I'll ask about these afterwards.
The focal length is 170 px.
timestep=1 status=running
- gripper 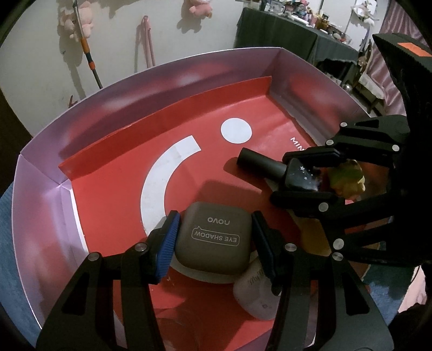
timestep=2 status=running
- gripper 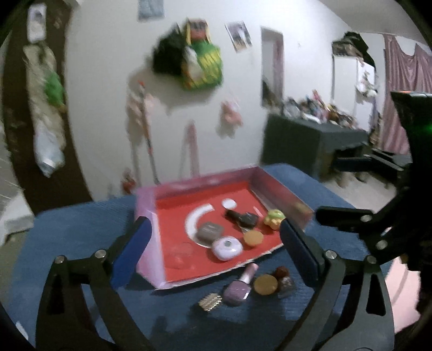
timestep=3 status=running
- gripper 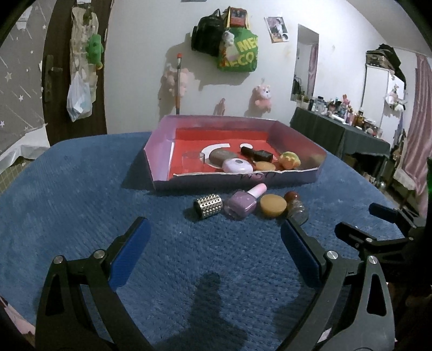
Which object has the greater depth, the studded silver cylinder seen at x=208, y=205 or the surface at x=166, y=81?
the surface at x=166, y=81
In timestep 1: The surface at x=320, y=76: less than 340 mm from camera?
yes
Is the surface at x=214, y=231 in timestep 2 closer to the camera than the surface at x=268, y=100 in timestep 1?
no
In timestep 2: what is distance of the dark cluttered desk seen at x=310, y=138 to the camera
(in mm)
~1108 mm
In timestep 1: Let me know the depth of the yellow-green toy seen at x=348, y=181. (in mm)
~115 mm
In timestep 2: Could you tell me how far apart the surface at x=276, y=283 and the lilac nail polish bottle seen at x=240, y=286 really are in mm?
~57 mm
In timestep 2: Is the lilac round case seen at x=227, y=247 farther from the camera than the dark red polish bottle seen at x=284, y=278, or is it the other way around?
the lilac round case
